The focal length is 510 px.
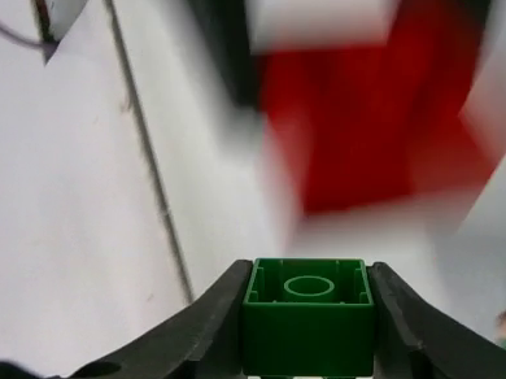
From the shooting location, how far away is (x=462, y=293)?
0.244m

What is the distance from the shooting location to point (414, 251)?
0.263 metres

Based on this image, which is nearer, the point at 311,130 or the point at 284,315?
the point at 311,130

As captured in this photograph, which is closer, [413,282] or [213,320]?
[213,320]

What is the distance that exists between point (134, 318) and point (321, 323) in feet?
1.214

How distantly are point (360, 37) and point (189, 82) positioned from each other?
1.089ft

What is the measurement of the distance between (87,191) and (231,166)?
20.5 centimetres

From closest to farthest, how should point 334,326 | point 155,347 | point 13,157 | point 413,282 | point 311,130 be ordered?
point 311,130, point 155,347, point 334,326, point 413,282, point 13,157

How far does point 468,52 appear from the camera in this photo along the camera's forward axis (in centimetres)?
8.0

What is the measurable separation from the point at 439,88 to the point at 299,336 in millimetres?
66

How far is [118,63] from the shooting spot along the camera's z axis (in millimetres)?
470

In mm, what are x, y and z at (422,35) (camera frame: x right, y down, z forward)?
(28, -26, 83)

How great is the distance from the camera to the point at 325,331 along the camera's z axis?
0.114 m

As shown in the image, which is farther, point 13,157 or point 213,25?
point 13,157

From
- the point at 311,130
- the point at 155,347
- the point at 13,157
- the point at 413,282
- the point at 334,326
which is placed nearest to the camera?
the point at 311,130

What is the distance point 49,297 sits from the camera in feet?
1.902

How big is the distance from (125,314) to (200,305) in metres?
0.379

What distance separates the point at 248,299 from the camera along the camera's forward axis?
12.5 cm

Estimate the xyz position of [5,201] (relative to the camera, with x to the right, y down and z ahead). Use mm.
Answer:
(-302, 16, 669)

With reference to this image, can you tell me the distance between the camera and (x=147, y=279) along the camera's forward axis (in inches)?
17.32

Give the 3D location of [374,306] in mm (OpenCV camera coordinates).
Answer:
(28, 27, 116)

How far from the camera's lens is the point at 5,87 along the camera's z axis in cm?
66.3
